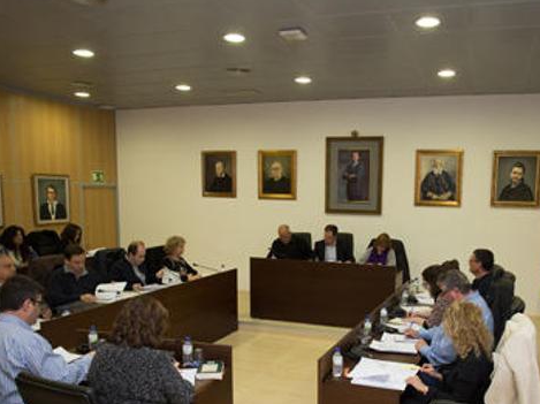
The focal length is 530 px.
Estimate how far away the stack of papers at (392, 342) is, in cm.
371.9
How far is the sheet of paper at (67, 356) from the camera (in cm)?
336.9
